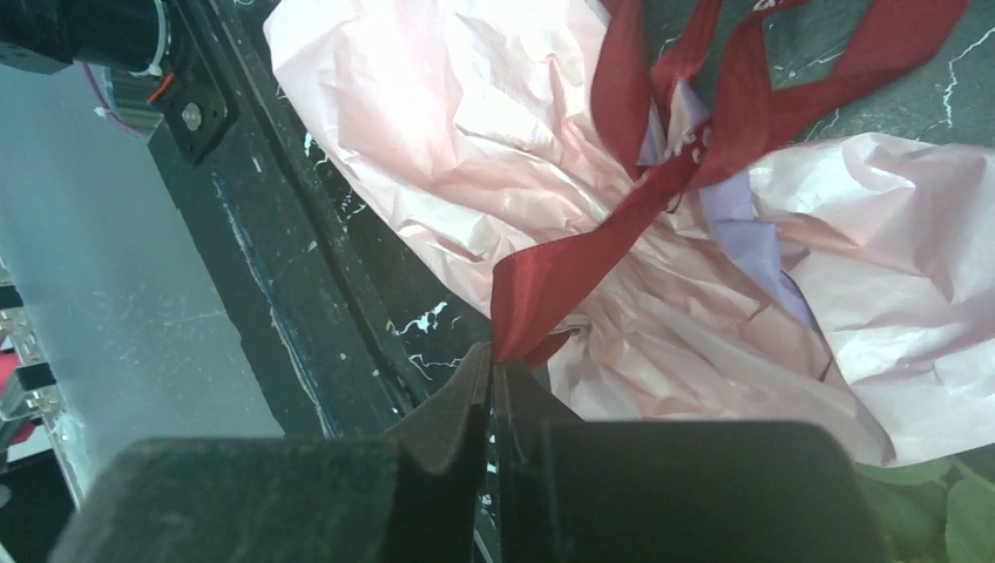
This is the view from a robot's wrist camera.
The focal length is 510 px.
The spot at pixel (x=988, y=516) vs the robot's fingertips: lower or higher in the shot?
Lower.
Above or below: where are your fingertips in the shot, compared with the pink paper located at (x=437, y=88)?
Below.
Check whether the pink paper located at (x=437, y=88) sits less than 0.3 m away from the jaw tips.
Yep.
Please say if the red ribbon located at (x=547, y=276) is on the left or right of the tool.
right
